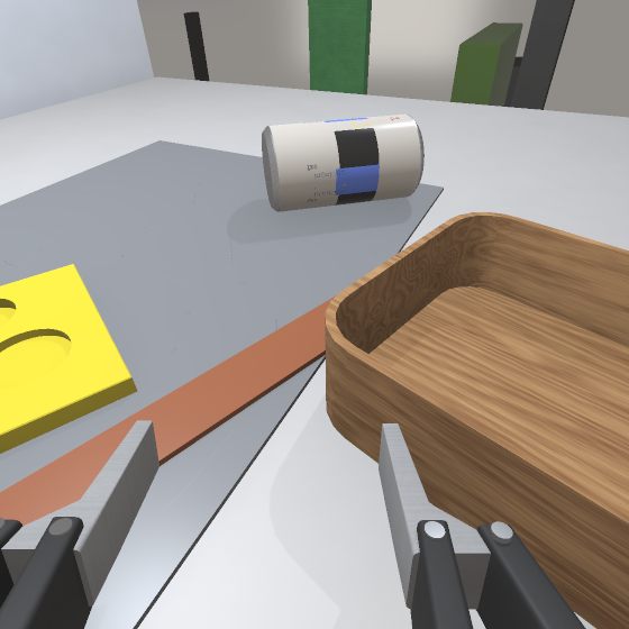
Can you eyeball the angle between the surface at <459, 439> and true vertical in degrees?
0

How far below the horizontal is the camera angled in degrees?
39

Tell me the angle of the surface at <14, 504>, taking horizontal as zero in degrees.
0

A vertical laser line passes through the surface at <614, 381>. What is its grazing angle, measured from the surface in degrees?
90

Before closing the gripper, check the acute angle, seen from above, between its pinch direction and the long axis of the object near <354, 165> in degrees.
13

